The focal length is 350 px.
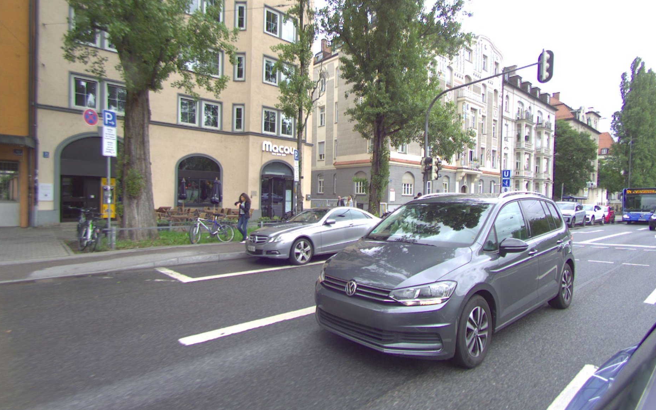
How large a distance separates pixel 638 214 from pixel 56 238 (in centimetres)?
3862

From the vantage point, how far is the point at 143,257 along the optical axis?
843 cm

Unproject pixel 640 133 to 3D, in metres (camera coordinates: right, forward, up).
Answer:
(52.41, 59.95, 11.61)

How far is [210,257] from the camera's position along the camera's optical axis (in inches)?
351

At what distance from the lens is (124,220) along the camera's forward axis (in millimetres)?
11147

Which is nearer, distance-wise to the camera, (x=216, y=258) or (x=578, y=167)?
(x=216, y=258)

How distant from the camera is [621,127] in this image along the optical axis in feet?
200

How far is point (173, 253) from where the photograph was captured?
349 inches

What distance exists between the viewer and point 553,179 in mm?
54981

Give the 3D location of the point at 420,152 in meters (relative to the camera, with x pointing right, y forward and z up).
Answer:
(8.80, 33.89, 4.87)

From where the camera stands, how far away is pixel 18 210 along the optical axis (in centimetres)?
1506

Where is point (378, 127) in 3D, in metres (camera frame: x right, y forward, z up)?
(2.60, 18.15, 3.82)

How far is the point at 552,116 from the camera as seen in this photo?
2291 inches

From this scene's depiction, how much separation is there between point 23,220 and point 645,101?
8193 centimetres

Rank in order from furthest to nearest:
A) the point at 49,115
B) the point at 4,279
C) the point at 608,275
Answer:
the point at 49,115 > the point at 608,275 > the point at 4,279

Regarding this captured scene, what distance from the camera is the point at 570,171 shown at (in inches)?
2366

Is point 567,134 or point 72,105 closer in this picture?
point 72,105

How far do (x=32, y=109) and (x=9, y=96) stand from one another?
87cm

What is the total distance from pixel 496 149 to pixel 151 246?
44829 millimetres

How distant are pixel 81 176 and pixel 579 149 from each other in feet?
217

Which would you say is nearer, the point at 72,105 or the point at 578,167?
the point at 72,105

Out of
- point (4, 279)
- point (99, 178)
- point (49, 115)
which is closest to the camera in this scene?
point (4, 279)

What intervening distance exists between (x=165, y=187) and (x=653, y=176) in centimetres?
7478
